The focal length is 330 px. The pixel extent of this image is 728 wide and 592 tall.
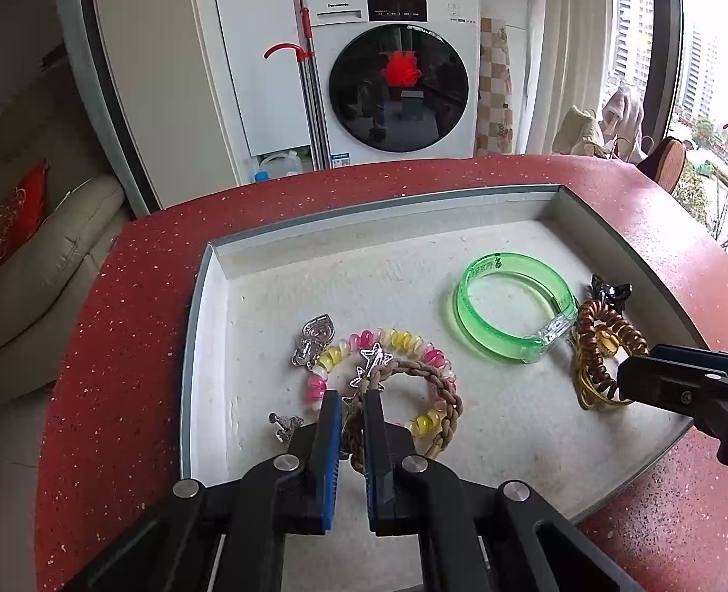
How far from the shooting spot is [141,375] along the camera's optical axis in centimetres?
17.6

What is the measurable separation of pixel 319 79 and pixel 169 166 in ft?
1.764

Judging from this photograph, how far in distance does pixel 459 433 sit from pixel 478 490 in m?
0.072

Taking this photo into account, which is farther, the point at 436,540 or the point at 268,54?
the point at 268,54

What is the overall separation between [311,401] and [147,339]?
0.139 meters

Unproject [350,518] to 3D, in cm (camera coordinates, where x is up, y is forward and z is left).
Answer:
(-9.4, 11.6, 0.5)

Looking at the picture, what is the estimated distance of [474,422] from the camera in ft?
0.463

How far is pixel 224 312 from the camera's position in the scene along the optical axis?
201 millimetres

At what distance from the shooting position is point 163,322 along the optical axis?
206 millimetres

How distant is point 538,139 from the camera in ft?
3.325

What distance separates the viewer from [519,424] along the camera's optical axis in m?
0.137

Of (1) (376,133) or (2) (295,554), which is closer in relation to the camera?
(2) (295,554)

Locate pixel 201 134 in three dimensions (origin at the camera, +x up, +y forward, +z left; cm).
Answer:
(42.6, 69.4, 41.4)

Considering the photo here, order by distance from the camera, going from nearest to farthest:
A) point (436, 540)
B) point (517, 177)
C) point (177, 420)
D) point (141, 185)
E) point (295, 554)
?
1. point (436, 540)
2. point (295, 554)
3. point (177, 420)
4. point (517, 177)
5. point (141, 185)

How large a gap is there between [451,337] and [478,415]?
1.89 inches

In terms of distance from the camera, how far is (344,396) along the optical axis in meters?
0.153

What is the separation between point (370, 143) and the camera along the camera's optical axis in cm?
109.2

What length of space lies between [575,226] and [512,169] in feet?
0.439

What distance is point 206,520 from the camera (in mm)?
57

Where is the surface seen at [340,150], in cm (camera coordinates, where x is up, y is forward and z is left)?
(52.5, 109.0, 8.0)

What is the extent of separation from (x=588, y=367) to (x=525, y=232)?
5.18 inches

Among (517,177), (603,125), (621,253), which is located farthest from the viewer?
(603,125)

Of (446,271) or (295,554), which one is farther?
(446,271)
